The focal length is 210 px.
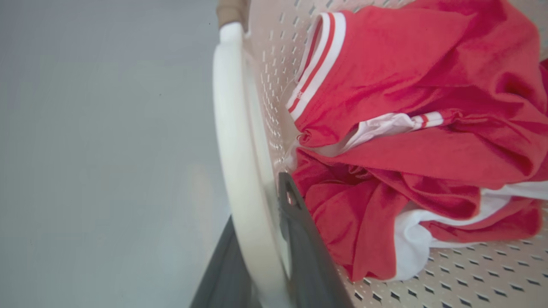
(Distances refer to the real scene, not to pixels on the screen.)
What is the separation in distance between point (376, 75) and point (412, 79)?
0.03 m

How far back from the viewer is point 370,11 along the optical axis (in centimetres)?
13.9

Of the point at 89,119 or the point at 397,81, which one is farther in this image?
the point at 89,119

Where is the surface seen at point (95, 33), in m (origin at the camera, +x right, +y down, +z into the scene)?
(-0.368, -0.269, 0.419)

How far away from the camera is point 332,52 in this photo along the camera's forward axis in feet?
0.45

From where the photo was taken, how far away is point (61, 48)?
41.2 centimetres

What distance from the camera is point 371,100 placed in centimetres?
15.6

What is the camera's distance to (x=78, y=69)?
0.41m

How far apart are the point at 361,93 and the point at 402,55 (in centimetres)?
3.7

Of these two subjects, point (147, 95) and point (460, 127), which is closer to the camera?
point (460, 127)

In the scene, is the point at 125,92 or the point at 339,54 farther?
the point at 125,92

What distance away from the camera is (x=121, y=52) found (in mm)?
420

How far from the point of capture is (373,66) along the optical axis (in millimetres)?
143

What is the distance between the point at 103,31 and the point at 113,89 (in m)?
0.13

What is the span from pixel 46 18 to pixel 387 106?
67.2 cm

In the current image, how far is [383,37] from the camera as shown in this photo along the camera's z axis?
0.14 meters

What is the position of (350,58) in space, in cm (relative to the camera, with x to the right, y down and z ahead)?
(5.1, -6.9, 13.9)
